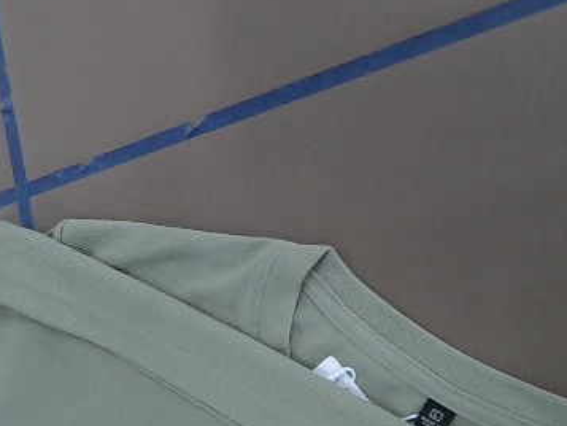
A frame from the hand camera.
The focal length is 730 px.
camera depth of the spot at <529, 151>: 35.0 cm.
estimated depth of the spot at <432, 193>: 36.3 cm.
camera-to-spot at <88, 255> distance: 42.9 cm.
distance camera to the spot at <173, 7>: 42.9 cm.
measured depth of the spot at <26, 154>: 46.0 cm.
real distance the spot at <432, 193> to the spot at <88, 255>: 20.1 cm.
